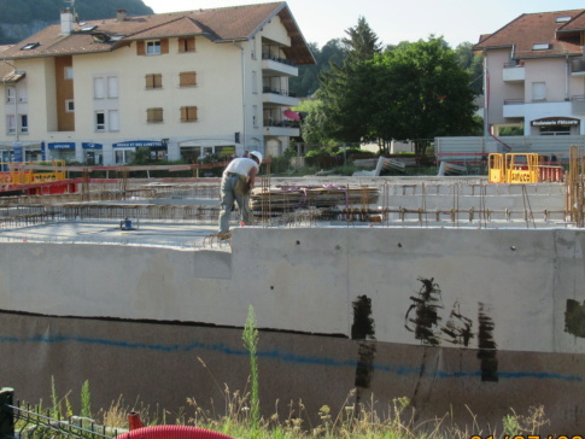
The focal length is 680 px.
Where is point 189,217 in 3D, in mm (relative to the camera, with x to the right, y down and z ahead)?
(-2172, -44, 14328)

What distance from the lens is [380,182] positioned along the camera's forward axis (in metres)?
19.8

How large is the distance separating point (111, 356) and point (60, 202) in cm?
824

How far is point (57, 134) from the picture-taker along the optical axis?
42.9 m

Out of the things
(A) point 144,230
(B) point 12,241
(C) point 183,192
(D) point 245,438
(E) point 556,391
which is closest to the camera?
(D) point 245,438

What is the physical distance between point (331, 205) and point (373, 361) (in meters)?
5.81

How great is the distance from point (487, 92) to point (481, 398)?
121 ft

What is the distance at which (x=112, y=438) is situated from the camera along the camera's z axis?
359cm

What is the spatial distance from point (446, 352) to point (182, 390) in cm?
362

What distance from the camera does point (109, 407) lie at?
978 centimetres

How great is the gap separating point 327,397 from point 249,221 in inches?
136

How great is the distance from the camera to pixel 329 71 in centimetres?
5464

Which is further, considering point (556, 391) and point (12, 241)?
point (12, 241)

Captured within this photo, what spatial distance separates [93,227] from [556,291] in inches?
371

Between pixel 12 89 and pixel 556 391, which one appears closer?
pixel 556 391

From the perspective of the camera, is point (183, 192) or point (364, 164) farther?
point (364, 164)

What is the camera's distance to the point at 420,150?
132 ft

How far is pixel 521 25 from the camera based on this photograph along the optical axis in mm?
43544

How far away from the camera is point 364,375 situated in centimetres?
879

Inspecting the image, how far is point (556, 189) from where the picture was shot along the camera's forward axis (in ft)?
47.4

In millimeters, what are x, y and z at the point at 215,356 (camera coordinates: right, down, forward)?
(-1070, 1888, 9467)

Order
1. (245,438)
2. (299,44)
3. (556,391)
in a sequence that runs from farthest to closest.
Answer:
(299,44) → (556,391) → (245,438)

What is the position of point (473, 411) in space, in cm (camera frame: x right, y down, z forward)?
(215, 228, 823)
